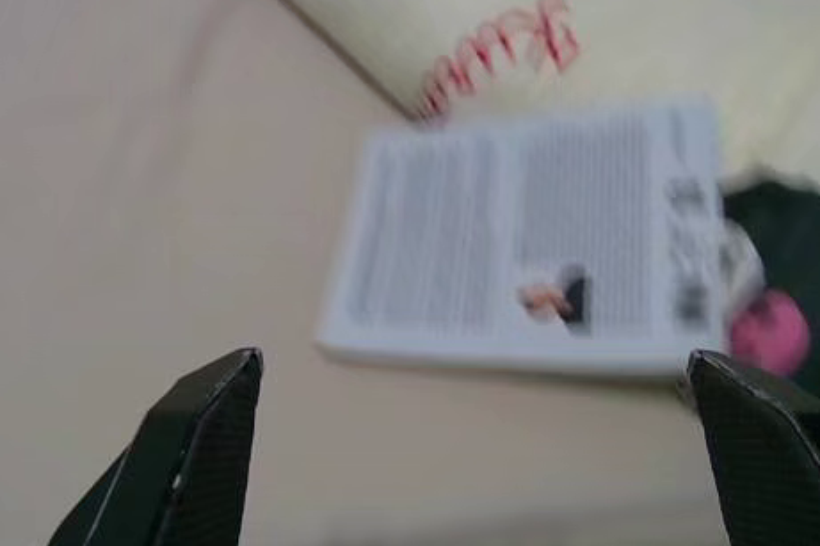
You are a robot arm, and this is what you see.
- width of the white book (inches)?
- 7.9 inches
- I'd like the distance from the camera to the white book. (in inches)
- 15.0 inches
